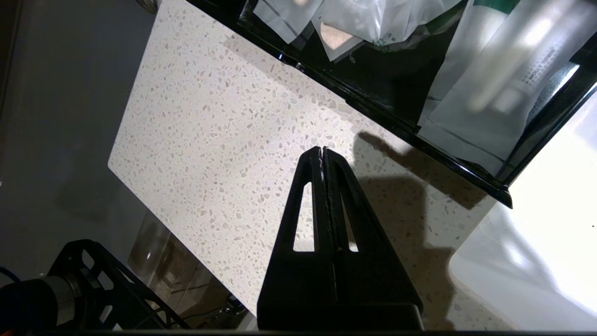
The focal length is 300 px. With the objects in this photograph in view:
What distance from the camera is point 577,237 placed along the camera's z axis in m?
0.16

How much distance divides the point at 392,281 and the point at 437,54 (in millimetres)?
145

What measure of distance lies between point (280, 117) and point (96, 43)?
906 millimetres

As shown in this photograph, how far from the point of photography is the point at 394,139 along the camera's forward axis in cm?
19.3

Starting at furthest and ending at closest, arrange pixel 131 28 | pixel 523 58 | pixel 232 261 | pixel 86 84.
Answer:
pixel 86 84
pixel 131 28
pixel 232 261
pixel 523 58

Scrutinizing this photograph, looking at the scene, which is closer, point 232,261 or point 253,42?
point 253,42

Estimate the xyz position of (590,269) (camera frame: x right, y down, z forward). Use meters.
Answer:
(0.162, 0.057, 0.164)

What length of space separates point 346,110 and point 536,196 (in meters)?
0.12

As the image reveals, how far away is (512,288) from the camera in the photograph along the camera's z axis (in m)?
0.18

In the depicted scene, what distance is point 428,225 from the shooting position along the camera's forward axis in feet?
0.62

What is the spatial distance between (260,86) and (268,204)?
0.308 ft

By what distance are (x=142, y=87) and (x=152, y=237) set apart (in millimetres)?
475

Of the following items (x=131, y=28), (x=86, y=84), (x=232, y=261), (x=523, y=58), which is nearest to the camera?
(x=523, y=58)

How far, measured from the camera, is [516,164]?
0.426 feet

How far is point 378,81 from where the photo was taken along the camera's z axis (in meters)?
0.18

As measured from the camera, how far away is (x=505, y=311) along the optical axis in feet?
0.59

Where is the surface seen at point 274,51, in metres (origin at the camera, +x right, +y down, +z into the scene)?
(-0.013, -0.063, 0.163)

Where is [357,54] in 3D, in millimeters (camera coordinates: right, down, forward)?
(35, -69, 183)

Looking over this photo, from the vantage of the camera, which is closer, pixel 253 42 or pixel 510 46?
pixel 510 46

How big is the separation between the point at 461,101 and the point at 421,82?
35 millimetres

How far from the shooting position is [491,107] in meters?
0.14

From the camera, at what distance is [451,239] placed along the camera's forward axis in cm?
18.5

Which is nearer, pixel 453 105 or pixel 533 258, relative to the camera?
pixel 453 105
